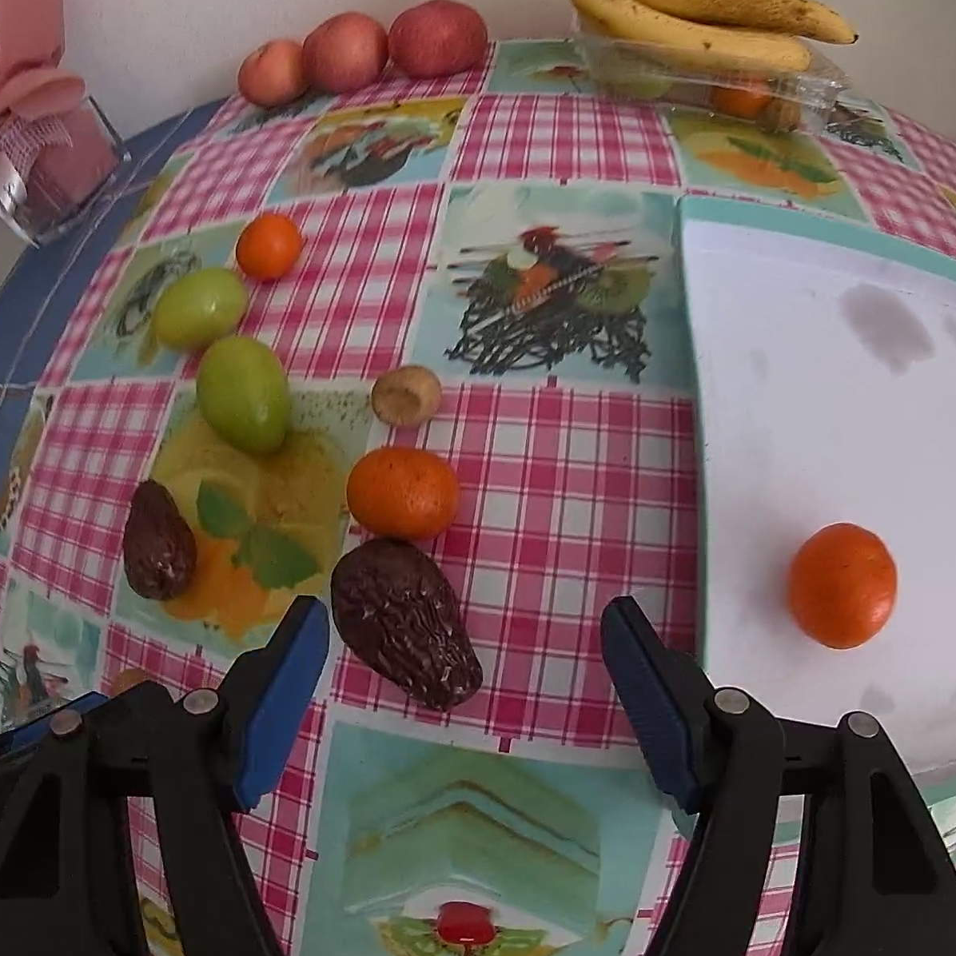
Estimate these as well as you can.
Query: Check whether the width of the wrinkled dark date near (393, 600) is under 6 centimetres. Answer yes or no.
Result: yes
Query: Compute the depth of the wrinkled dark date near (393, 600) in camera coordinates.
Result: I'd estimate 13.1 centimetres.
